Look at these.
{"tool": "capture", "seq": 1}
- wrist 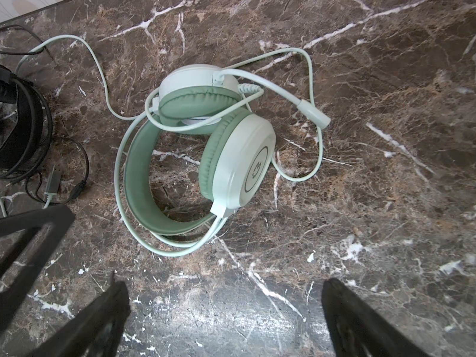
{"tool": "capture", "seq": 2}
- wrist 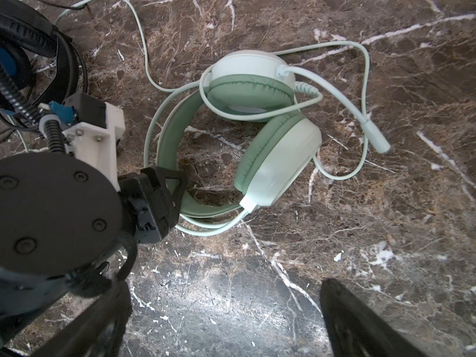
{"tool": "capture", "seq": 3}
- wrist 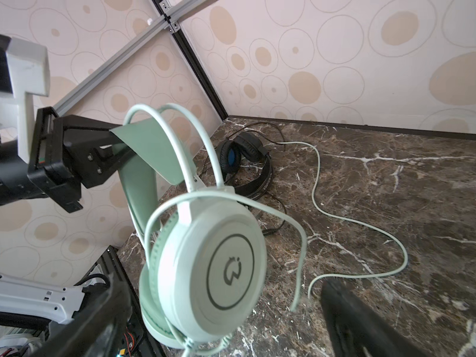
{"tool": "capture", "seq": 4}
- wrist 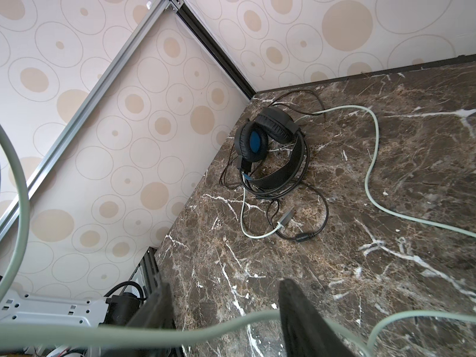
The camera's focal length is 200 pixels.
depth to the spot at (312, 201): 40.5 cm
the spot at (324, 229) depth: 36.2 cm
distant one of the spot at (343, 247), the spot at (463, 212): the spot at (343, 247)
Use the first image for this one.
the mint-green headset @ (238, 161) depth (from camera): 18.2 cm
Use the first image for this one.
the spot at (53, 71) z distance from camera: 37.1 cm
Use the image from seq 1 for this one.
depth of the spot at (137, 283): 28.8 cm
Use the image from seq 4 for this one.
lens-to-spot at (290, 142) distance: 52.7 cm
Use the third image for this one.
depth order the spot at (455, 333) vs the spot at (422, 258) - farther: the spot at (422, 258)
